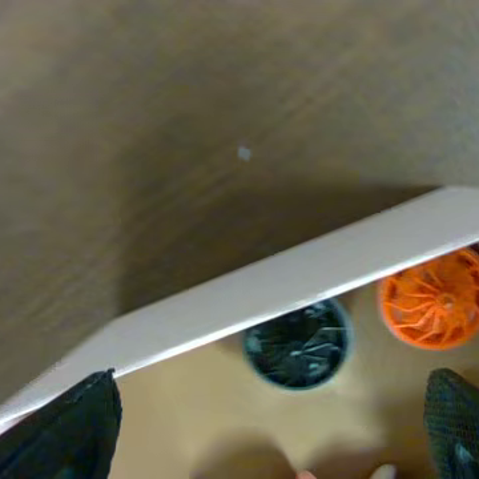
Distance from the fingertips to the orange toy at pixel column 438, row 298: 0.12 metres.
The off-center distance of the black toy at pixel column 298, row 341 from the gripper centerline is 0.01 metres to the right.
In the pointing direction, the distance still to close between the jaws and the black toy at pixel column 298, row 341 is 0.09 metres.
